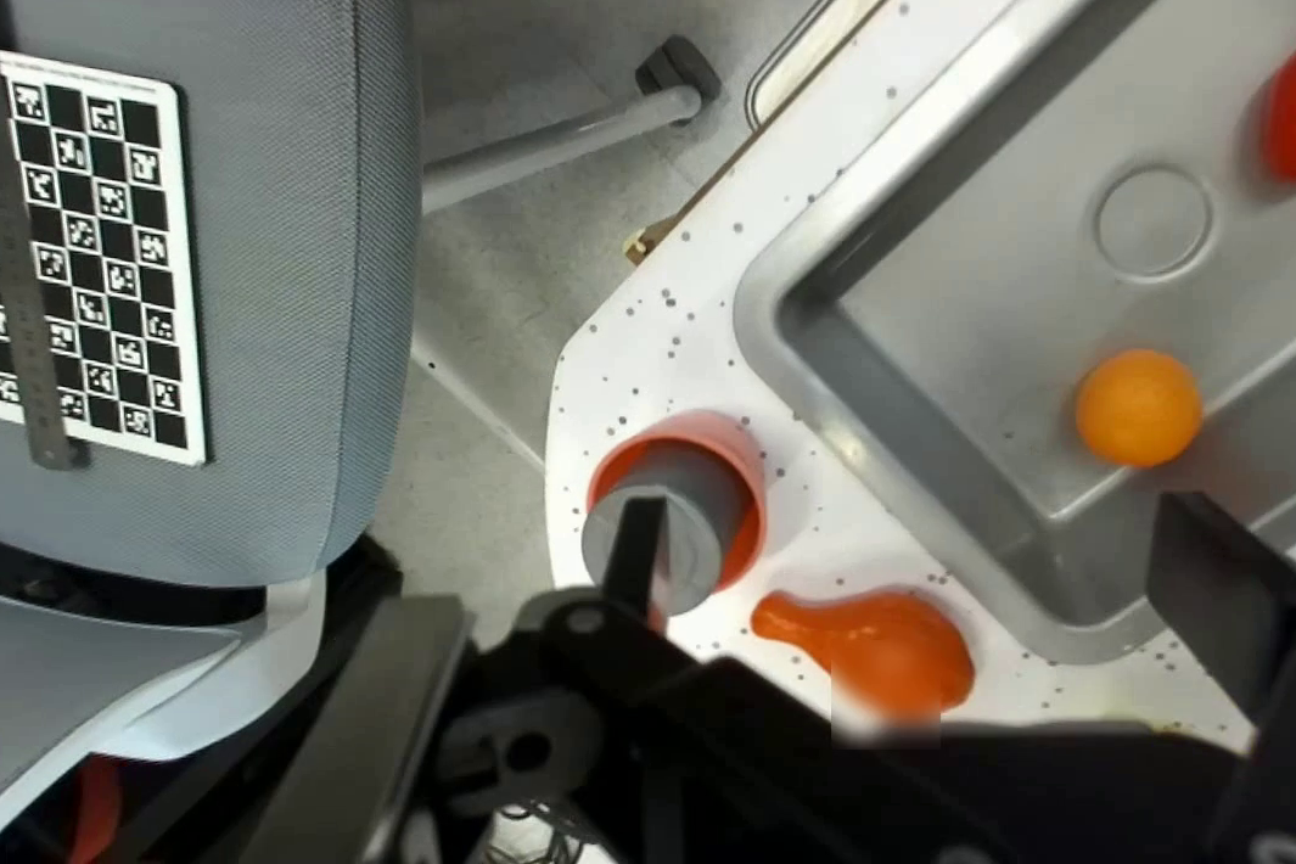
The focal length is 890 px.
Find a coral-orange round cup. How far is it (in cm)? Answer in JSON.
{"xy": [713, 428], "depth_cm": 29.1}
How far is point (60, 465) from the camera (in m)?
0.495
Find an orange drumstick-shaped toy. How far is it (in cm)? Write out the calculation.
Location: (886, 651)
Endpoints: (837, 685), (907, 590)
Apparent span = √((907 - 837)² + (685 - 590)²) = 118 px
True span ≈ 4.1 cm
Distance from the camera = focal length · true span / apparent span = 890 · 4.1 / 118 = 30.9 cm
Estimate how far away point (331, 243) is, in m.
0.422
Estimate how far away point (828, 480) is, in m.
0.311
